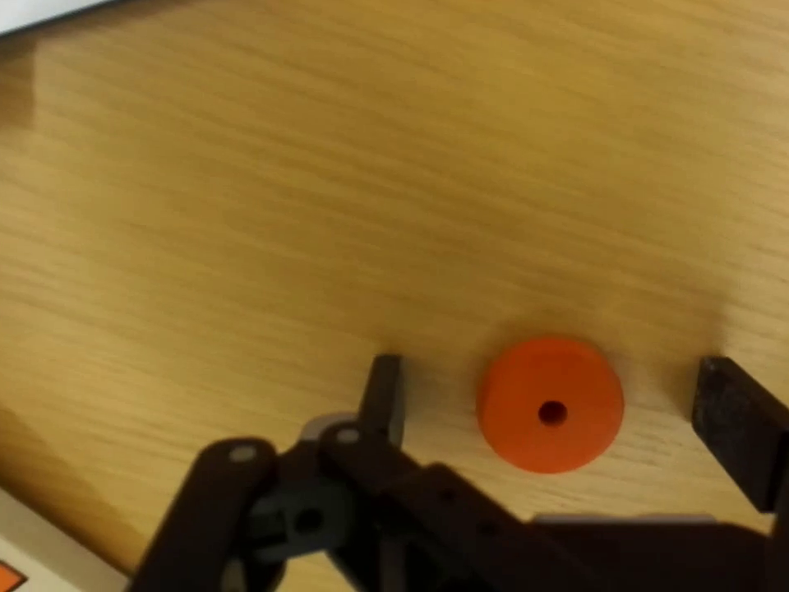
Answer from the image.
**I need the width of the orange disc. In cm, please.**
3.7 centimeters

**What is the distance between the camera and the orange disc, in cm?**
15.2 centimeters

